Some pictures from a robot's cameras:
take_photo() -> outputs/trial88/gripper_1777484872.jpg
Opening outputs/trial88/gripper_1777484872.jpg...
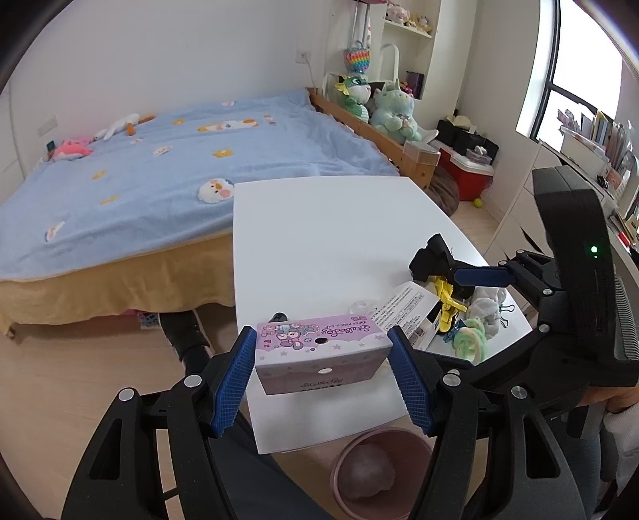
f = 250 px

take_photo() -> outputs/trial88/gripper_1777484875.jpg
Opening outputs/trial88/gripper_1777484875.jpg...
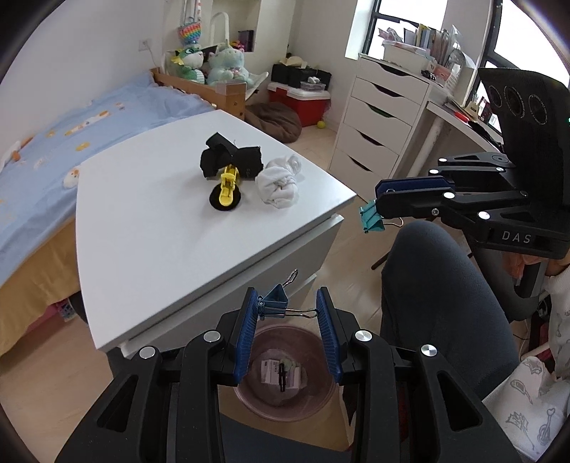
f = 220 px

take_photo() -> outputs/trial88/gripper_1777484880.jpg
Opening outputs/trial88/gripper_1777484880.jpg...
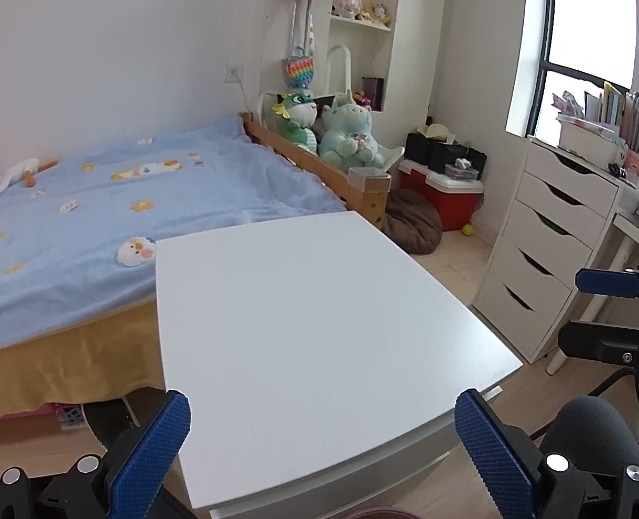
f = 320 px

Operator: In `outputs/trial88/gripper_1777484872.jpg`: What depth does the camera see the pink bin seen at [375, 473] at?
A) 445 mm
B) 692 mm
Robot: A
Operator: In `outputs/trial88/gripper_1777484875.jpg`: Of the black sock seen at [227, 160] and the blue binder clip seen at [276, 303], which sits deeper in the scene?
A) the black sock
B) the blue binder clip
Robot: A
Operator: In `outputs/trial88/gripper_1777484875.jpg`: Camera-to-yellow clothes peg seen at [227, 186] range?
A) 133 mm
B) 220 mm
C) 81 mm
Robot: B
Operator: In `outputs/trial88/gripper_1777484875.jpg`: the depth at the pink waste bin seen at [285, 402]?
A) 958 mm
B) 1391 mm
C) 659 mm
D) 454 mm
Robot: D
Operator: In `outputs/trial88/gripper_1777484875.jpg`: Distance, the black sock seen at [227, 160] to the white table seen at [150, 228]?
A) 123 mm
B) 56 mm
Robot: A
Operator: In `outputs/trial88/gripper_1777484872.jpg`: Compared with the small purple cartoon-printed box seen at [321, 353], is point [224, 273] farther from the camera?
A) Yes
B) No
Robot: A
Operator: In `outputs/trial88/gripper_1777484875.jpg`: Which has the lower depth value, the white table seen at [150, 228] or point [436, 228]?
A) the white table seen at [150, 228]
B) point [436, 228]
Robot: A
